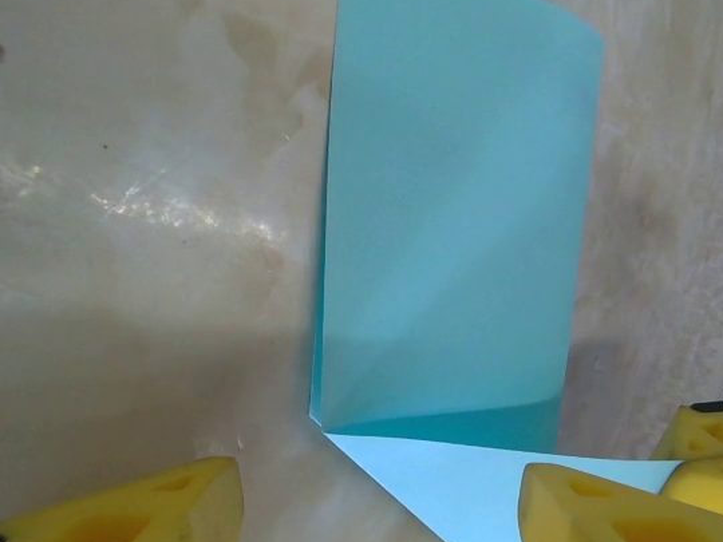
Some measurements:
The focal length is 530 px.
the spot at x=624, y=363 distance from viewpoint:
10 in
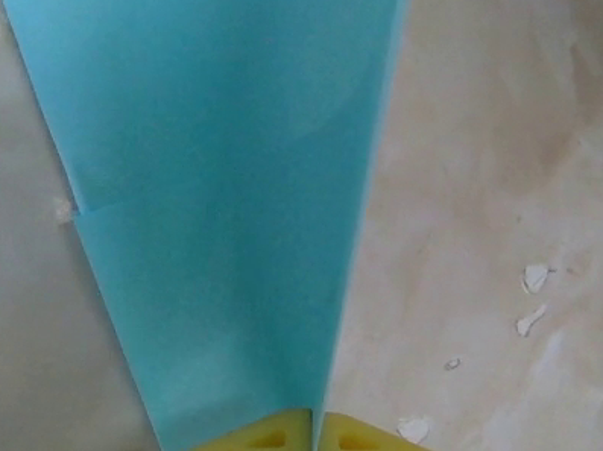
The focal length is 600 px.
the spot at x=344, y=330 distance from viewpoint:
4 in
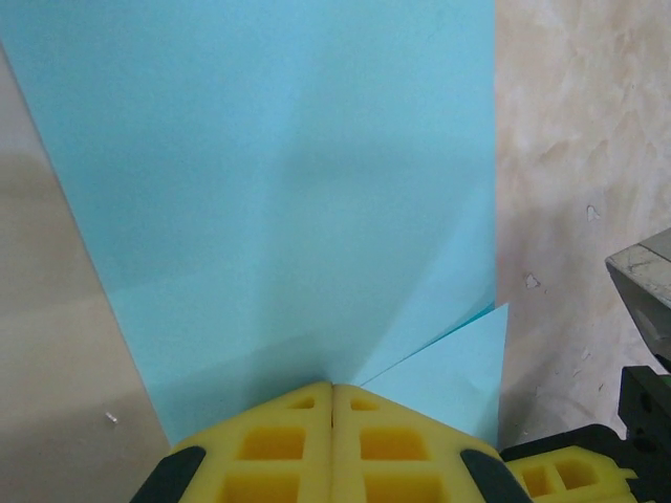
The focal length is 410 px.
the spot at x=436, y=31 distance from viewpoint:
4 in
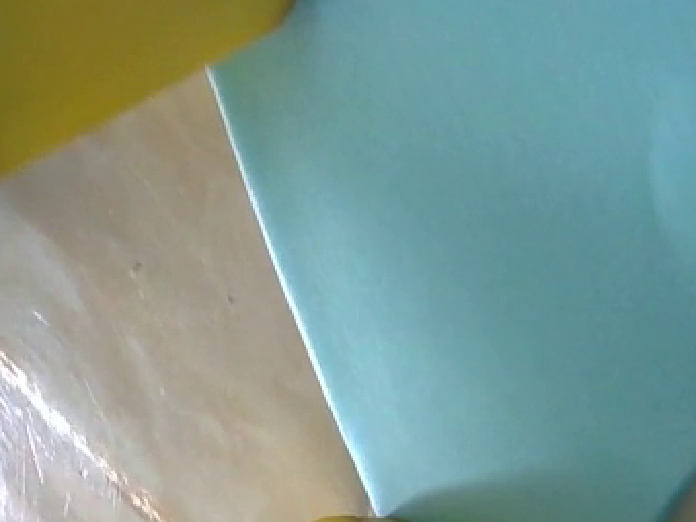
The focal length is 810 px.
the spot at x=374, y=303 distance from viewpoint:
3 in
